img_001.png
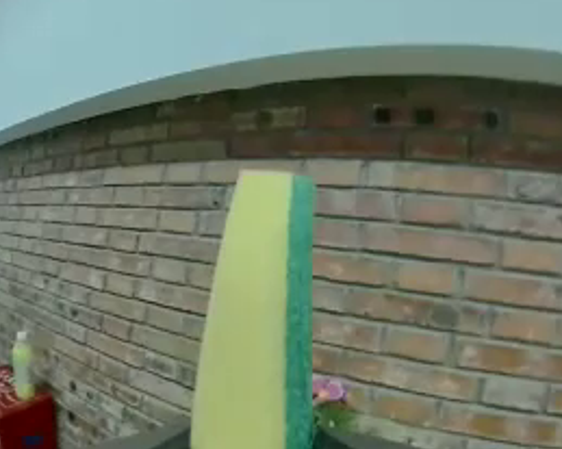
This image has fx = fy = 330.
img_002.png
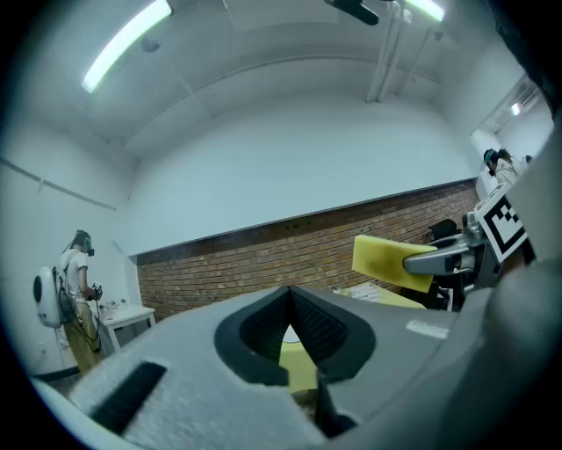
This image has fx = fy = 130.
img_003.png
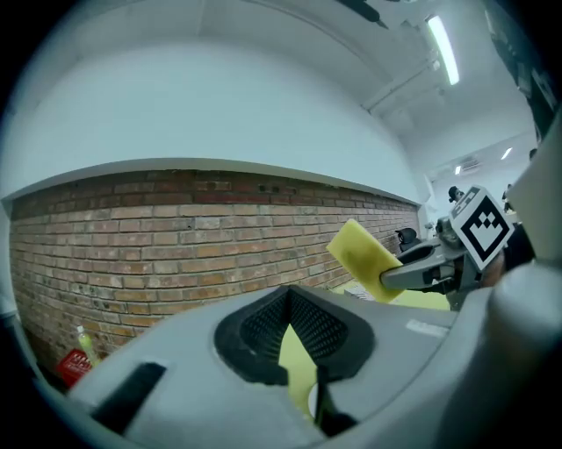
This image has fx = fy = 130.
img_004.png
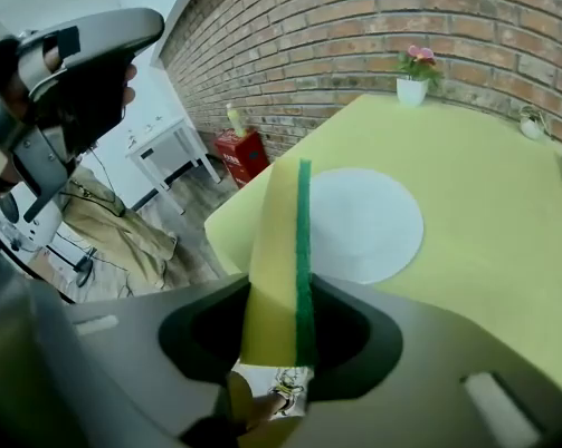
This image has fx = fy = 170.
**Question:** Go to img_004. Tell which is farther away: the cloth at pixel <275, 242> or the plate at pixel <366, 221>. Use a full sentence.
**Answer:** Of the cloth at pixel <275, 242> and the plate at pixel <366, 221>, the one sitting further away is the plate.

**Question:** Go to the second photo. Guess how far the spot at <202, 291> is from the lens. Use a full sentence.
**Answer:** From the lens, the spot at <202, 291> is about 43.5 inches away.

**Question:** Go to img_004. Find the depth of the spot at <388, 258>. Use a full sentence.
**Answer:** The camera is separated from the spot at <388, 258> by 5.5 inches.

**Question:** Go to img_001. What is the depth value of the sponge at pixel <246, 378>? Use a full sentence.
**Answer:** The sponge at pixel <246, 378> has a depth from the camera of 3.8 inches.

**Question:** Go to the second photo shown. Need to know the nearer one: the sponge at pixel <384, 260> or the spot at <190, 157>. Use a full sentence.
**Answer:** In the depth comparison of the sponge at pixel <384, 260> and the spot at <190, 157>, the closer one is the sponge at pixel <384, 260>.

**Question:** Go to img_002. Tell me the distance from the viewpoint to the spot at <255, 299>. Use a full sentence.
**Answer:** In camera coordinates, the spot at <255, 299> has a depth of 3.3 inches.

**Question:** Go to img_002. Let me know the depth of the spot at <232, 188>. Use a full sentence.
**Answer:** The z-distance from the camera to the spot at <232, 188> is 44.0 inches.

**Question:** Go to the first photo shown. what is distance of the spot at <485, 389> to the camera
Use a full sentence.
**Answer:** Looking through the camera, the spot at <485, 389> is about 18.4 inches away.

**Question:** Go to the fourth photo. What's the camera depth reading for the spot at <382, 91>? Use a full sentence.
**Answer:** Seen from the camera, the spot at <382, 91> lies at a depth of 14.4 inches.

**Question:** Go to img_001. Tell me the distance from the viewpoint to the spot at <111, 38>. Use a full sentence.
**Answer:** Along the camera's viewing axis, the spot at <111, 38> is 28.1 inches out.

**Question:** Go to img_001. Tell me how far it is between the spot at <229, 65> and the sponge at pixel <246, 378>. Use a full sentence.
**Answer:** The spot at <229, 65> and the sponge at pixel <246, 378> are 23.5 inches apart.

